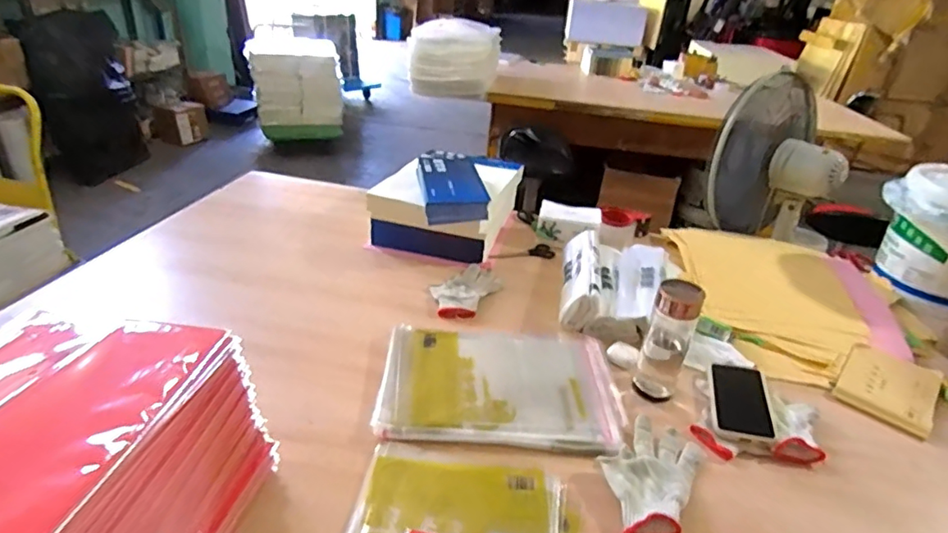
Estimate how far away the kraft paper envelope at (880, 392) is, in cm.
89.8
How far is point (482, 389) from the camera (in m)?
0.828
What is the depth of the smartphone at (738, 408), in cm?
82.2
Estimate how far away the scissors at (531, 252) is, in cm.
123.2
